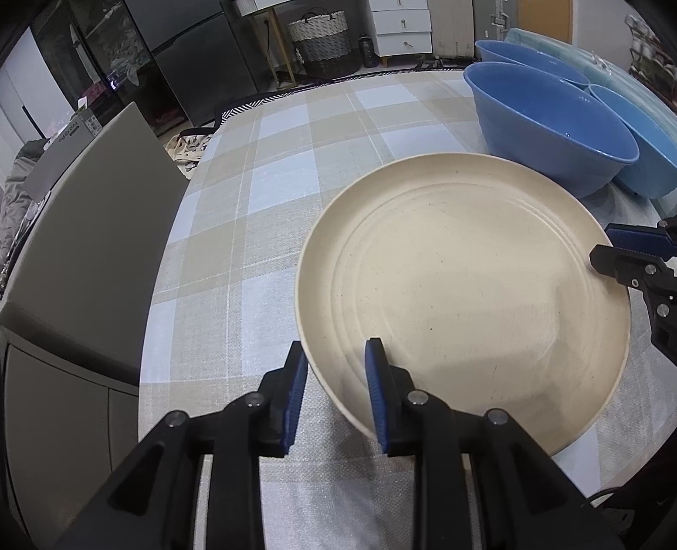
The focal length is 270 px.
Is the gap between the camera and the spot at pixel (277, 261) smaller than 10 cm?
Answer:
no
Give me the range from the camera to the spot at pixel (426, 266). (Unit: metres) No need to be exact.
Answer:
0.16 m
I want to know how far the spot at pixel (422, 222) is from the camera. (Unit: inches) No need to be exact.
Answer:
7 in
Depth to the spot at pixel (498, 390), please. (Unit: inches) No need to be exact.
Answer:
4 in
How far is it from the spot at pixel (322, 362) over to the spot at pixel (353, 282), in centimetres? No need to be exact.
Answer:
5 cm
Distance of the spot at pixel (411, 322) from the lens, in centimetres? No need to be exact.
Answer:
14 cm
